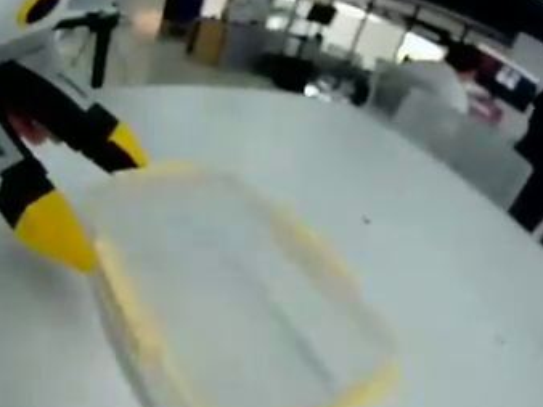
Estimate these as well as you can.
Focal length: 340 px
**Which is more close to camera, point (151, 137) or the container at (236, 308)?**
the container at (236, 308)

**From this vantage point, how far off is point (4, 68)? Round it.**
approximately 14 centimeters

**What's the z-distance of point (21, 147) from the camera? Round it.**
approximately 13 centimeters

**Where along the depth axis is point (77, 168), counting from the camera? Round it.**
approximately 32 centimeters

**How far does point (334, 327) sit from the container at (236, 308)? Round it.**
approximately 8 centimeters

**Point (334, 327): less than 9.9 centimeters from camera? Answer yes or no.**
no

